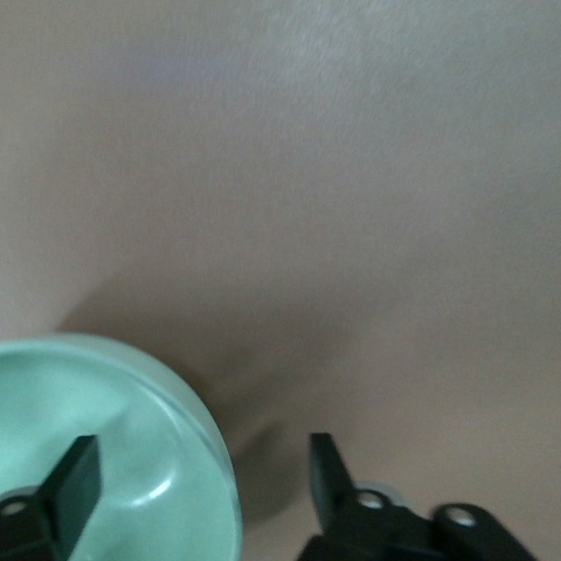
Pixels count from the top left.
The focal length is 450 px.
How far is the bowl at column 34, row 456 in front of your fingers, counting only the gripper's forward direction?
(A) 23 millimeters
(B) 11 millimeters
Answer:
A
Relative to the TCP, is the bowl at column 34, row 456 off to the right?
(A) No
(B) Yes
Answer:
A
